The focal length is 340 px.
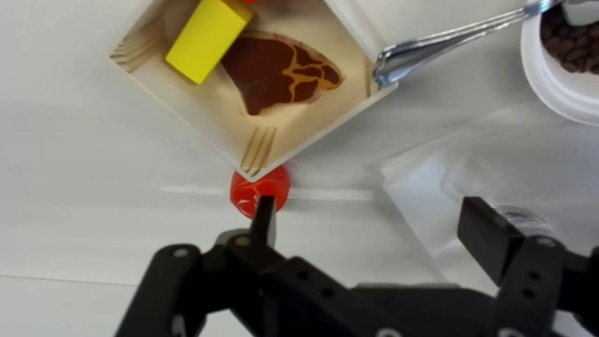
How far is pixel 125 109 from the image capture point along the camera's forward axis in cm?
31.0

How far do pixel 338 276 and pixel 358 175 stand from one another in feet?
0.561

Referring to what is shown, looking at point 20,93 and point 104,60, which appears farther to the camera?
point 20,93

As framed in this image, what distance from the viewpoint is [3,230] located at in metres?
0.451

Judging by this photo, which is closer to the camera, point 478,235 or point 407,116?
point 478,235

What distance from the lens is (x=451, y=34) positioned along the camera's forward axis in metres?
0.170

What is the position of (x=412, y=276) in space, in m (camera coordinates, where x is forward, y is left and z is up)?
(0.425, -0.137, -0.132)

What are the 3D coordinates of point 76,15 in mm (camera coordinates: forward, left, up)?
(261, 171, 117)

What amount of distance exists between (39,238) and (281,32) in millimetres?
433

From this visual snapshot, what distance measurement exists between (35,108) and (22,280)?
1.145ft

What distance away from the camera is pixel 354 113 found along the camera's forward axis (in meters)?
0.226

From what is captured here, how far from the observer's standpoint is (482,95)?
0.270 metres

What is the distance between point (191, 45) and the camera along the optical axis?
0.771ft

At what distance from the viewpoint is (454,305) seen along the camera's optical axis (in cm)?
8.9

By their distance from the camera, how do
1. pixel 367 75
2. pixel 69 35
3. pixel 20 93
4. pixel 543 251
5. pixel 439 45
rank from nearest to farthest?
pixel 543 251, pixel 439 45, pixel 367 75, pixel 69 35, pixel 20 93

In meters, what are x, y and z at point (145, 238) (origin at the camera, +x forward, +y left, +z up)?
(0.430, 0.196, -0.085)

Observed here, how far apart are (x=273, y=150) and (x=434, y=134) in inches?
5.51

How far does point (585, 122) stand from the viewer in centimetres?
22.0

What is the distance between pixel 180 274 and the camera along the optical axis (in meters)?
0.097

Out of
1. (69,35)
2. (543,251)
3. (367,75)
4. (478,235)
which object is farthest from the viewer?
(69,35)

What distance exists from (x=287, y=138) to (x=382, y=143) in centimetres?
9.0

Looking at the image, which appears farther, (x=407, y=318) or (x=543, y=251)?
(x=543, y=251)

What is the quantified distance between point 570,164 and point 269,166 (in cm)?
25.7
